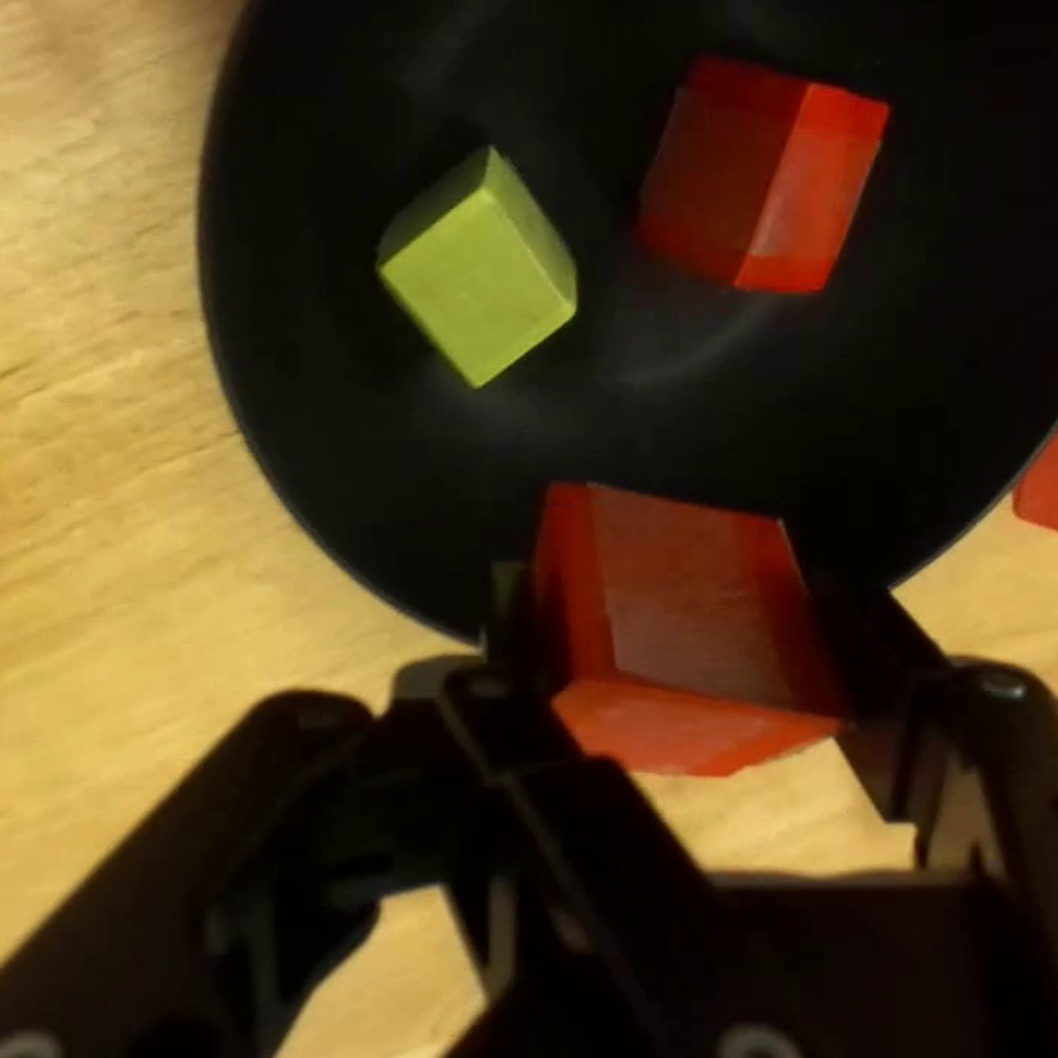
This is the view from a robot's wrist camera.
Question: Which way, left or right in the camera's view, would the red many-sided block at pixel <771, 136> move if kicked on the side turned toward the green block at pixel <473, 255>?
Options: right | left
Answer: right

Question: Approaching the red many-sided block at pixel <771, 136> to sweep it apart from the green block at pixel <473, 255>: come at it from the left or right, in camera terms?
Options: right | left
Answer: left

